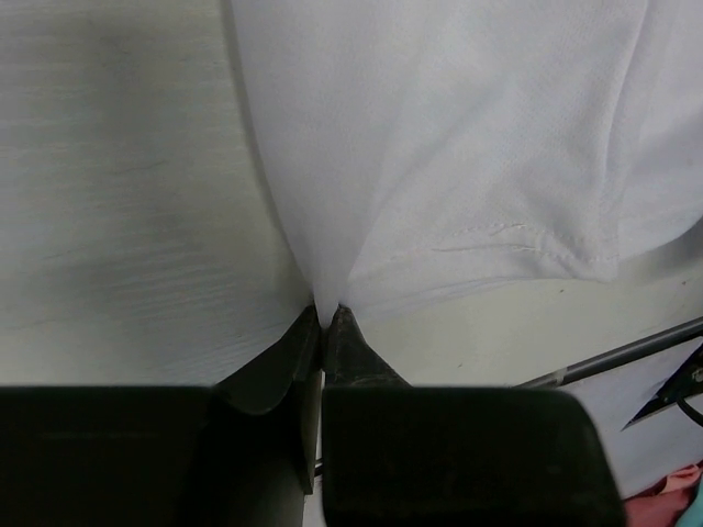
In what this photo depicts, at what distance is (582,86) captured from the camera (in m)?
0.14

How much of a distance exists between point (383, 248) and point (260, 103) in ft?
0.20

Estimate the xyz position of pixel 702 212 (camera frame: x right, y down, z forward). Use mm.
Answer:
(171, -26, 203)

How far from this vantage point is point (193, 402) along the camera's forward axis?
3.4 centimetres

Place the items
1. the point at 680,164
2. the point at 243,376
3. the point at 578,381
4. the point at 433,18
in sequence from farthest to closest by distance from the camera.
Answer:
1. the point at 578,381
2. the point at 680,164
3. the point at 433,18
4. the point at 243,376

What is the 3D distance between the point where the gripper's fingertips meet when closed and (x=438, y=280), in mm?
43

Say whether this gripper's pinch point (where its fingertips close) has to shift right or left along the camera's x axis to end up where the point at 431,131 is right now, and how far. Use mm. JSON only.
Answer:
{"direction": "right", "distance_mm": 31}

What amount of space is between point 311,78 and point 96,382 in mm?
110

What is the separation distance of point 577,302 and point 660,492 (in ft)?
1.81

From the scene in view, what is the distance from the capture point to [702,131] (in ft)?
0.55

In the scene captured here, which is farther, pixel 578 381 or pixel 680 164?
pixel 578 381

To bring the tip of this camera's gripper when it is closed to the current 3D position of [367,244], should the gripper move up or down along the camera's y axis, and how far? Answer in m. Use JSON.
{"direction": "up", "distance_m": 0.024}

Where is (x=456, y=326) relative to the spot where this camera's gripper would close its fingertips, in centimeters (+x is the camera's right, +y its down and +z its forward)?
(5.5, 0.9, 4.0)

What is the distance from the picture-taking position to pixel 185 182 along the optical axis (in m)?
0.11

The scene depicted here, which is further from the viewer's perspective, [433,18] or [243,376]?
[433,18]

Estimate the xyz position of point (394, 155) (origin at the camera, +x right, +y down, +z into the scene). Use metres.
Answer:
(0.015, -0.032, 0.124)

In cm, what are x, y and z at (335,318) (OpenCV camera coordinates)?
(-0.2, 1.5, 12.6)

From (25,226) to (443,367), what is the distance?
16.9 centimetres

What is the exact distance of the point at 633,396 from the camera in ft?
1.07

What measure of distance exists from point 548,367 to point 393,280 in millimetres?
148

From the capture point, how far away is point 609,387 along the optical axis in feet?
0.96

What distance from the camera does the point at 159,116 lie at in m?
0.10

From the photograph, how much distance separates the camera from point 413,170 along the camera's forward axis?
0.428 feet

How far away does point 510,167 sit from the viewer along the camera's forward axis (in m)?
0.14

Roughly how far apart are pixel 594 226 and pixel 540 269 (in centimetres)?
2.5

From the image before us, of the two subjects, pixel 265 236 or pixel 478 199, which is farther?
pixel 478 199

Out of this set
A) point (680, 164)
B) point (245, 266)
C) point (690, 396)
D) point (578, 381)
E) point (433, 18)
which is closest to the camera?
point (433, 18)
